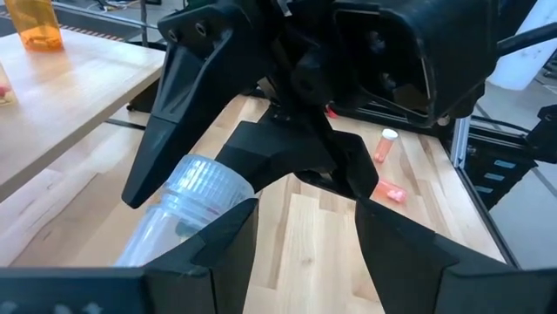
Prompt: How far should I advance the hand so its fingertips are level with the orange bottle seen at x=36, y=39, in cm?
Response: 25.4 centimeters along the approach axis.

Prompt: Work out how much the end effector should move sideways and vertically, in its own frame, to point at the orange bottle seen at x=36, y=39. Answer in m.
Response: You'd move 0.295 meters left and 0.075 meters up.

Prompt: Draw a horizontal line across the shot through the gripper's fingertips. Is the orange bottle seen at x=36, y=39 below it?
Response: No.

